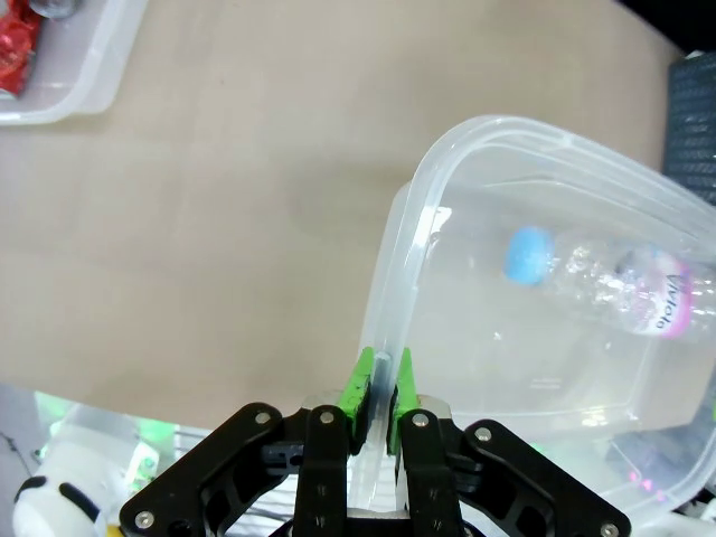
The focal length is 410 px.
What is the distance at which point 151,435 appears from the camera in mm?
509

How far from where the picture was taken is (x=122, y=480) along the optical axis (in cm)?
42.4

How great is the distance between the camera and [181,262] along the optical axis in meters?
0.348

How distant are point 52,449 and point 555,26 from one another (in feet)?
2.660

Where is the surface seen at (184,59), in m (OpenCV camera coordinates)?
(-0.158, -0.195, 0.310)

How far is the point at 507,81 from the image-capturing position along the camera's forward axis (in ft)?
1.206

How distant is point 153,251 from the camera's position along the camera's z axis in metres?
0.340

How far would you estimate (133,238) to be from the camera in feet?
1.098

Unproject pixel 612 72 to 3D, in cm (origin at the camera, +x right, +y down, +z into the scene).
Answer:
(31.4, -24.9, 38.6)

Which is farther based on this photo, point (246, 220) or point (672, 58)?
point (672, 58)

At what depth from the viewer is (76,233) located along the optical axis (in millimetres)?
322

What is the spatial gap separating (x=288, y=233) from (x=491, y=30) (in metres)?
0.296

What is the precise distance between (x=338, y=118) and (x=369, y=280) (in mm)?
153

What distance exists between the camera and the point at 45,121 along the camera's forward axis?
0.292 metres

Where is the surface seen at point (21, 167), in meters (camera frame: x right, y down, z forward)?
(-0.337, -0.107, 0.295)

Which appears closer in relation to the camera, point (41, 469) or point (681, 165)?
point (41, 469)

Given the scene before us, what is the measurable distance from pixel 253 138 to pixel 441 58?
19.6 cm

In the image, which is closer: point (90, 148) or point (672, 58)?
point (90, 148)

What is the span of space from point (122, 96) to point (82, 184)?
90 millimetres

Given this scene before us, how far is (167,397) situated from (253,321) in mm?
126

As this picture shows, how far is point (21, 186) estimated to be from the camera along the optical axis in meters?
0.299
